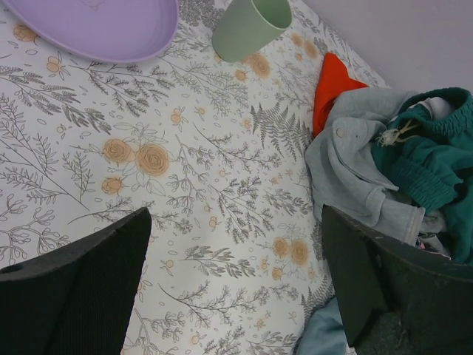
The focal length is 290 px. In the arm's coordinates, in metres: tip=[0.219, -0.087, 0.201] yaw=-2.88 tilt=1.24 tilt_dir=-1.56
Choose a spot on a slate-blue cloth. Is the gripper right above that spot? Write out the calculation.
Slate-blue cloth: pixel (324, 338)
Where the gripper would land: (127, 241)
Gap right in the image ≈ 0.285 m
Gap up in the image ≈ -0.126 m
Image right, in the arm's axes = (cos(yaw), sin(yaw)) = (cos(-2.88), sin(-2.88)) = (-0.966, -0.259)
Image up, in the arm's axes = (-sin(yaw), cos(yaw)) = (0.259, -0.966)
Move = gap right × image right + gap up × image up = 0.285 × (-0.966, -0.259) + (-0.126) × (0.259, -0.966) = (-0.308, 0.048) m
New position = tip + move = (0.219, -0.087) + (-0.308, 0.048) = (-0.089, -0.039) m
Length of the move = √((-0.308)² + 0.048²) = 0.312 m
Lined up (within 0.02 m)? 0.312 ≥ 0.02, so no
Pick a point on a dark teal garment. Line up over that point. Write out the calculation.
Dark teal garment: pixel (429, 166)
Where the gripper would land: (127, 241)
Gap right in the image ≈ 0.373 m
Gap up in the image ≈ 0.113 m
Image right, in the arm's axes = (cos(yaw), sin(yaw)) = (cos(-2.88), sin(-2.88)) = (-0.966, -0.259)
Image up, in the arm's axes = (-sin(yaw), cos(yaw)) = (0.259, -0.966)
Move = gap right × image right + gap up × image up = 0.373 × (-0.966, -0.259) + 0.113 × (0.259, -0.966) = (-0.331, -0.206) m
New position = tip + move = (0.219, -0.087) + (-0.331, -0.206) = (-0.112, -0.293) m
Length of the move = √((-0.331)² + (-0.206)²) = 0.390 m
Already lined up (within 0.02 m)? 0.390 ≥ 0.02, so no
